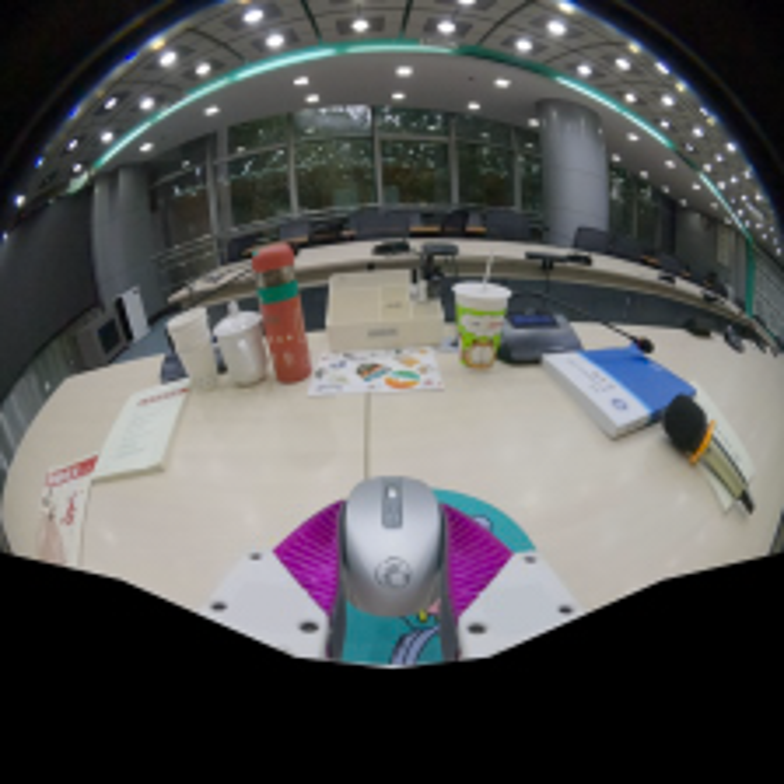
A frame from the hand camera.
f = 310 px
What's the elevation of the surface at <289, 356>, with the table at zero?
about 5.0 centimetres
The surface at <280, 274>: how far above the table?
about 18.1 centimetres
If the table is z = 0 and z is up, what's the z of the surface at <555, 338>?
about 3.4 centimetres
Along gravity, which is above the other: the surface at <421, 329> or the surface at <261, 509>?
the surface at <421, 329>
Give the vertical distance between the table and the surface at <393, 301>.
about 7.5 centimetres
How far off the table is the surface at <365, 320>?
about 5.4 centimetres
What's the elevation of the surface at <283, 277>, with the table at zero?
about 17.5 centimetres
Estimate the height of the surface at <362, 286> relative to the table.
about 9.8 centimetres
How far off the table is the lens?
about 25.8 centimetres
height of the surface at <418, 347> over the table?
about 0.0 centimetres
